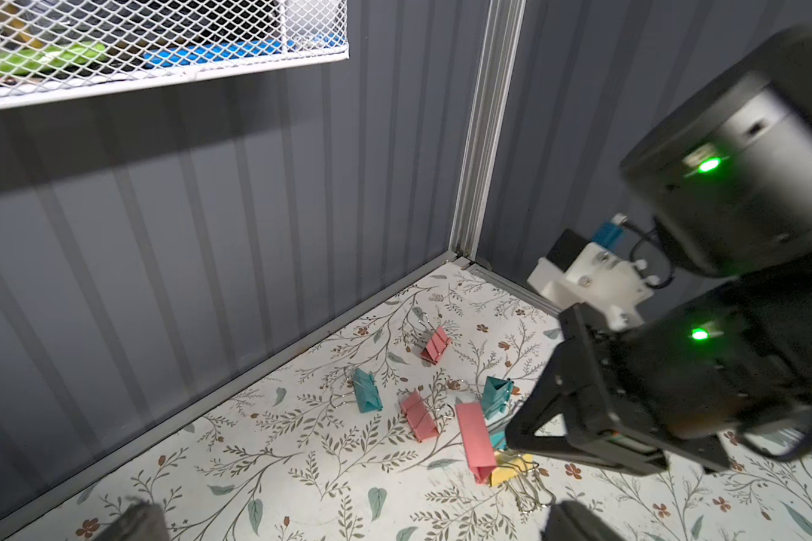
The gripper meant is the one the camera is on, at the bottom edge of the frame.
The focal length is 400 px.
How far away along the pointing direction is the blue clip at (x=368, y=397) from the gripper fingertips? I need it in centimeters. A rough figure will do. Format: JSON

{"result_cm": 31}

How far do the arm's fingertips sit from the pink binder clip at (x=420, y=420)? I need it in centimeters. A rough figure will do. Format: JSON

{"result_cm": 38}

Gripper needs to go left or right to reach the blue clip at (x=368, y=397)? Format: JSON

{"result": "right"}

